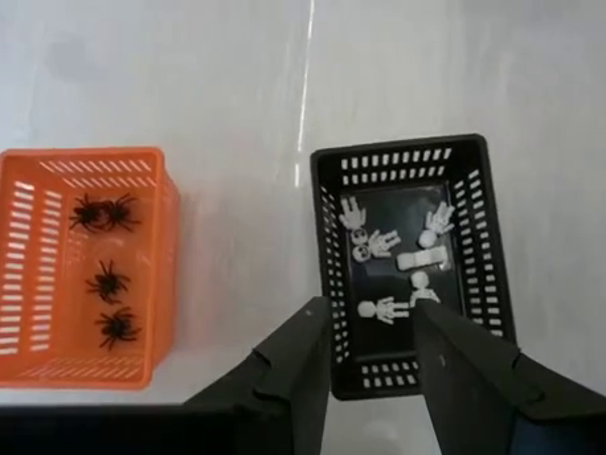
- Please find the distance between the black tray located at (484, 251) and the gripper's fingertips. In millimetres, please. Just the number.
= 185
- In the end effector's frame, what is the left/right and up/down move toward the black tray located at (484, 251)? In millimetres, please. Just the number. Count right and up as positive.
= 85, -44
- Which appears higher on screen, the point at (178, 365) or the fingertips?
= the fingertips
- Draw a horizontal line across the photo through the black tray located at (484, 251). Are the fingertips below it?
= yes
